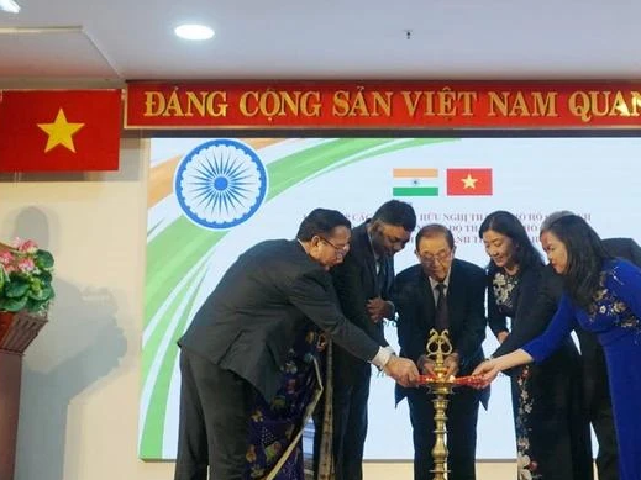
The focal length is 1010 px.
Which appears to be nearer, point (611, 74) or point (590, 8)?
point (590, 8)

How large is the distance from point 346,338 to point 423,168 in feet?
8.43

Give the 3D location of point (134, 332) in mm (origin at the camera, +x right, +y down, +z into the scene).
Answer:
(-1091, 544, 5984)

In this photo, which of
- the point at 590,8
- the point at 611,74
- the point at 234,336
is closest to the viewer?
the point at 234,336

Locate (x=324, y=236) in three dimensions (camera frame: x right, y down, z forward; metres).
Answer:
(0.01, -0.01, 3.66)

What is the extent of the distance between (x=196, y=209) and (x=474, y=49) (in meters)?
1.85

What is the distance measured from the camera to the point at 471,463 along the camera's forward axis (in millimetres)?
4098

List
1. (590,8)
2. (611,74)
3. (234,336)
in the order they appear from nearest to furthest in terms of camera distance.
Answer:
(234,336) → (590,8) → (611,74)

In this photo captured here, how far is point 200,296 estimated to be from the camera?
19.4ft

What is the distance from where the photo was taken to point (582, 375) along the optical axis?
3.81 meters

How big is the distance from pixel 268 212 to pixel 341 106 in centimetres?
76

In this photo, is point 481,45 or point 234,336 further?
point 481,45

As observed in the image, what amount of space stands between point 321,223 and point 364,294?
532 mm

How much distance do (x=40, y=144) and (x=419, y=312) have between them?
2.85 m

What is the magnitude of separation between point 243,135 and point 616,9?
226cm

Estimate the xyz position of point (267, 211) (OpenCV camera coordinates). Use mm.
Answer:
(-310, -165, 5982)

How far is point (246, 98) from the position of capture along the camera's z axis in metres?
6.04

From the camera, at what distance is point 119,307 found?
6.02 meters

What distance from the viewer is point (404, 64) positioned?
579 centimetres

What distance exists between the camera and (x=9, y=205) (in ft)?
20.2

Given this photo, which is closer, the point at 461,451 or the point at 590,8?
the point at 461,451

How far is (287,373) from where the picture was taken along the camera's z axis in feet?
12.4

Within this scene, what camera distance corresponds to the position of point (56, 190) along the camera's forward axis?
20.2 feet
